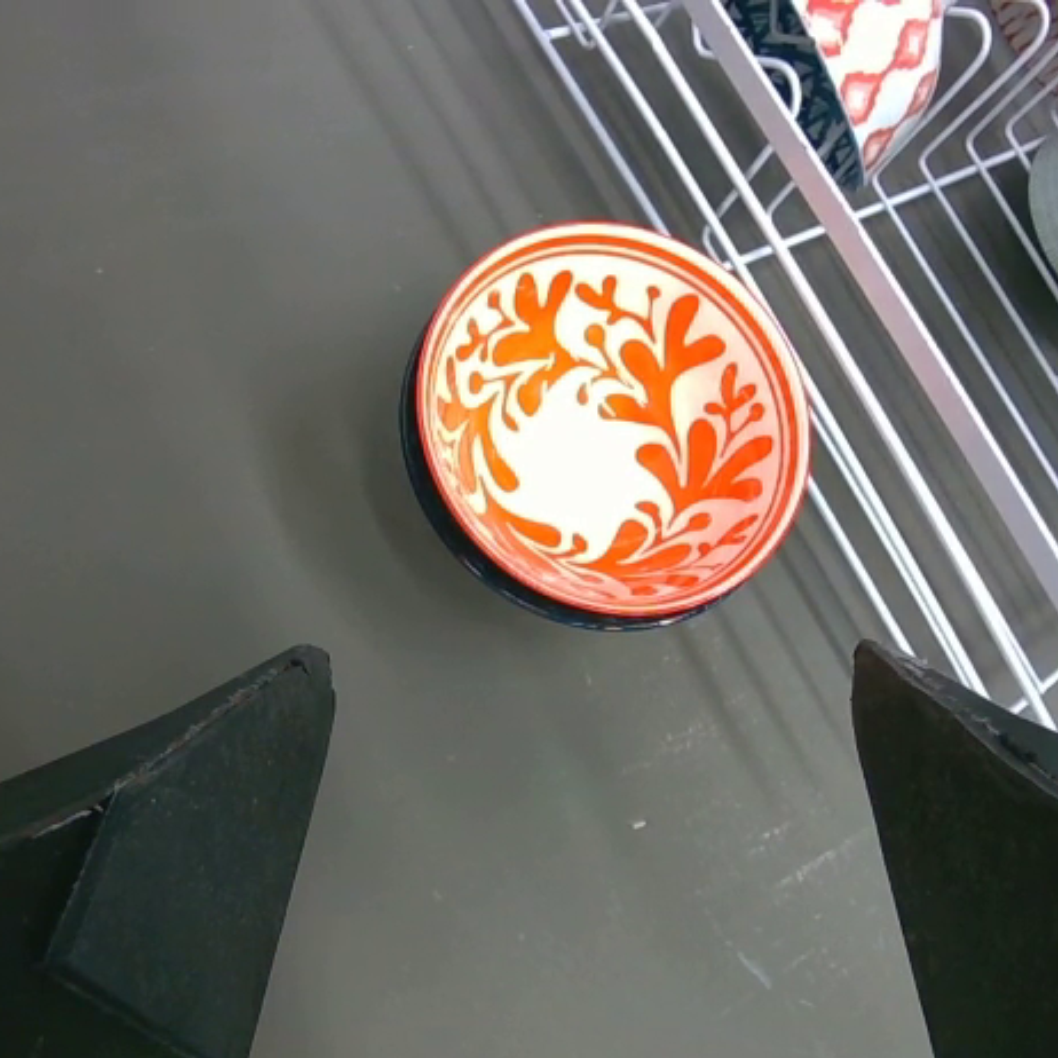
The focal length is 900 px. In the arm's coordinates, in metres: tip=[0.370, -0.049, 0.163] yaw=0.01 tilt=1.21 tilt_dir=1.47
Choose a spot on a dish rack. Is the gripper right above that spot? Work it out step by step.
Dish rack: pixel (1015, 516)
Spot straight below the gripper: (470, 753)
Offset right in the picture ≈ 0.124 m
Offset up in the picture ≈ 0.052 m
Picture right, in the arm's axes = (cos(yaw), sin(yaw)) = (cos(0.01), sin(0.01)) = (1.000, 0.010)
Picture up, in the arm's axes = (-sin(yaw), cos(yaw)) = (-0.010, 1.000)
Move = offset right × picture right + offset up × picture up = 0.124 × (1.000, 0.010) + 0.052 × (-0.010, 1.000) = (0.123, 0.053) m
New position = tip + move = (0.370, -0.049) + (0.123, 0.053) = (0.493, 0.004) m
Distance to move = √(0.123² + 0.053²) = 0.134 m
Lined up (within 0.02 m)? 0.134 ≥ 0.02, so no
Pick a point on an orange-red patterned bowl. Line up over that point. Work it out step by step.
Orange-red patterned bowl: pixel (612, 417)
Spot straight below the gripper: (470, 753)
Offset right in the picture ≈ 0.039 m
Offset up in the picture ≈ 0.107 m
Picture right, in the arm's axes = (cos(yaw), sin(yaw)) = (cos(0.01), sin(0.01)) = (1.000, 0.010)
Picture up, in the arm's axes = (-sin(yaw), cos(yaw)) = (-0.010, 1.000)
Move = offset right × picture right + offset up × picture up = 0.039 × (1.000, 0.010) + 0.107 × (-0.010, 1.000) = (0.038, 0.107) m
New position = tip + move = (0.370, -0.049) + (0.038, 0.107) = (0.408, 0.058) m
Distance to move = √(0.038² + 0.107²) = 0.114 m
Lined up to begin with (within 0.02 m)? 0.114 ≥ 0.02, so no
